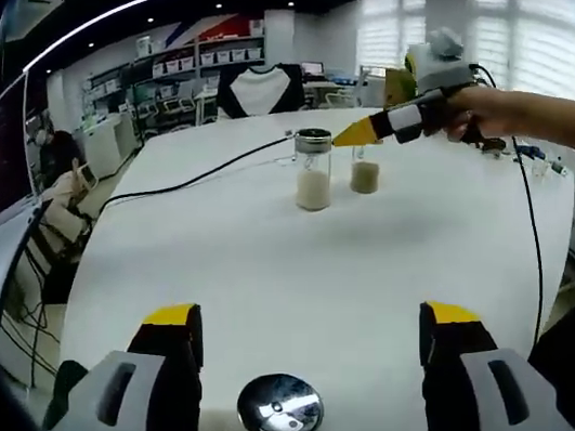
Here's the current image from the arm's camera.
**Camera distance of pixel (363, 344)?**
about 0.19 meters

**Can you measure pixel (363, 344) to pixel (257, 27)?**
about 5.39 meters

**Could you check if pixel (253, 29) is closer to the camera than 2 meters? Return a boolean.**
false

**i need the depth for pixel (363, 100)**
about 2.38 meters

